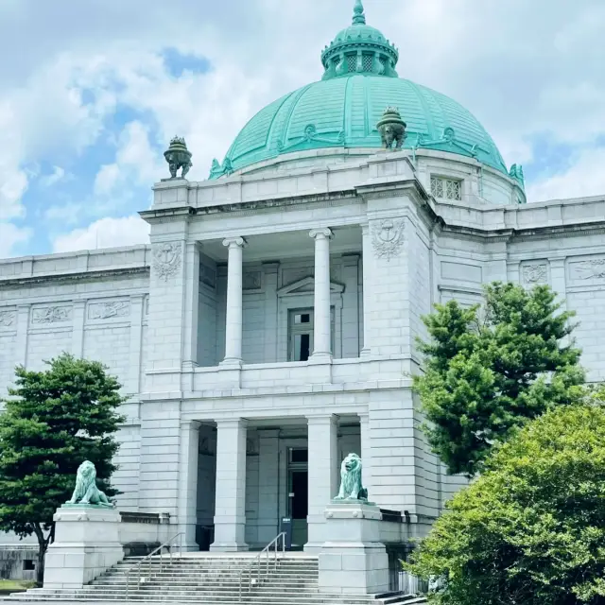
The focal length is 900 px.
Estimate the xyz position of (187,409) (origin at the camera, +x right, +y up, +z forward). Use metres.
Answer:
(-4.29, -4.01, 33.72)

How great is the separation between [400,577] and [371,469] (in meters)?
4.72

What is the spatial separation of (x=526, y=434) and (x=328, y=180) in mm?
16009

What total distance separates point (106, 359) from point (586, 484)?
26.6 meters

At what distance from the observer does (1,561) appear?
3734cm

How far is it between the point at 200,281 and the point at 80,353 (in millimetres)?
7991

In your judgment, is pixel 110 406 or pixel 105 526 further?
pixel 110 406

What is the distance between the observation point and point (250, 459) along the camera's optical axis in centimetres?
3703

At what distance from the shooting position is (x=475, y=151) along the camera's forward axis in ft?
150

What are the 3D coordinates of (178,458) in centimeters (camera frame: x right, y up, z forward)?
(-458, -573, 3325)

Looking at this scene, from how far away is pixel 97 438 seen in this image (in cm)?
3712

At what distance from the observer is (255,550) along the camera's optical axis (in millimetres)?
34031

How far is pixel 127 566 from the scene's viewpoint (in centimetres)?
2738

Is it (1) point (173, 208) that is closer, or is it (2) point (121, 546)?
(2) point (121, 546)

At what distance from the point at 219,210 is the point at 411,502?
1332 centimetres

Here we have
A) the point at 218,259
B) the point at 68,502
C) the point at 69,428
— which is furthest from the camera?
the point at 218,259

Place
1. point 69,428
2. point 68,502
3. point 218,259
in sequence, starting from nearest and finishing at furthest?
1. point 68,502
2. point 69,428
3. point 218,259

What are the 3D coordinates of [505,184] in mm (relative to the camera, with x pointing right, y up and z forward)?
(10536, 6115, 46875)

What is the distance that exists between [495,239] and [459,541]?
19.9 meters

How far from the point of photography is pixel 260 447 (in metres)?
37.0

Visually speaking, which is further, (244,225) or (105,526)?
(244,225)

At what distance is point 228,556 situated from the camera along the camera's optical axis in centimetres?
2880

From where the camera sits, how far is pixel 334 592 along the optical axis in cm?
2403
